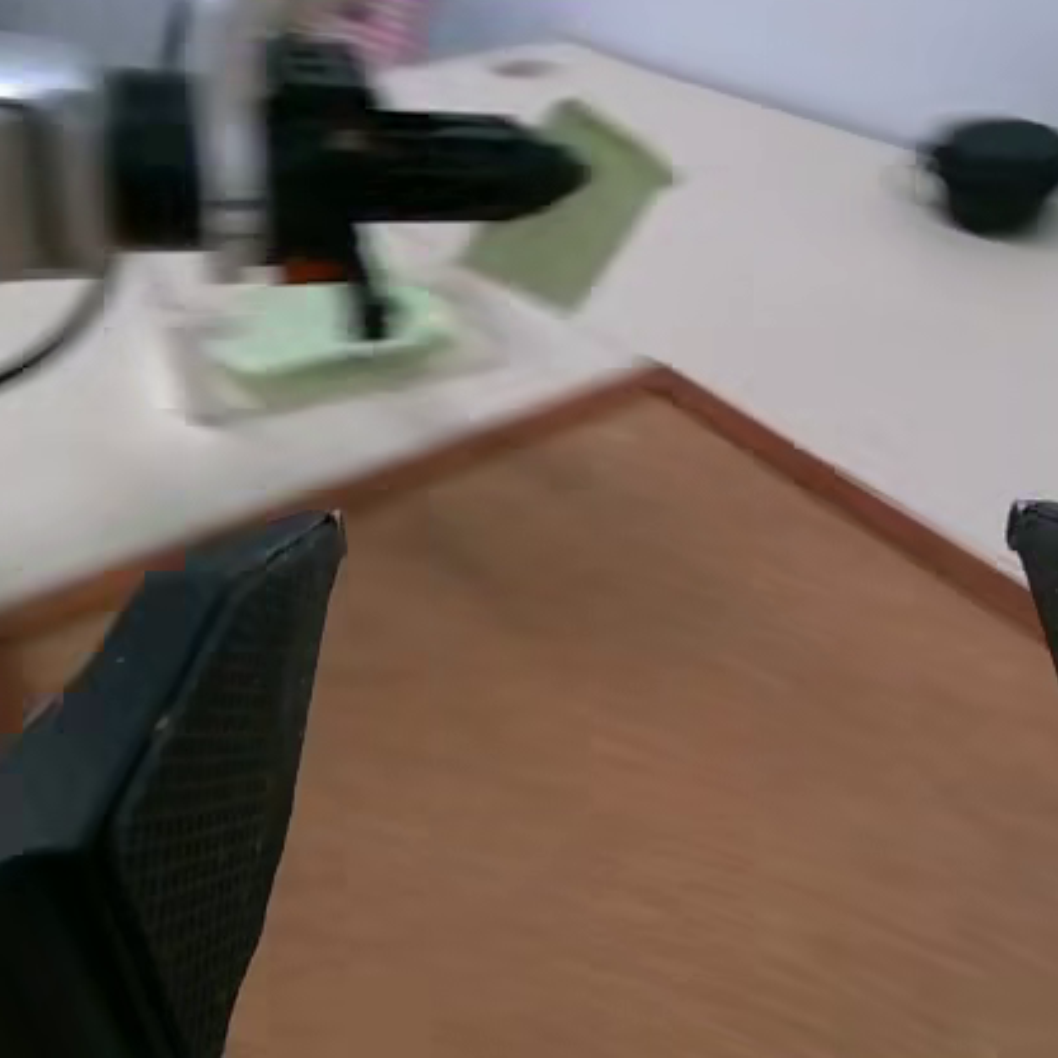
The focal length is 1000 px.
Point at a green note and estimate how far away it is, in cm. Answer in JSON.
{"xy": [572, 211], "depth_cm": 33.3}
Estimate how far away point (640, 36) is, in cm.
80.7
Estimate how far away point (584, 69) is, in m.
0.873
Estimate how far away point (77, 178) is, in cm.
24.6
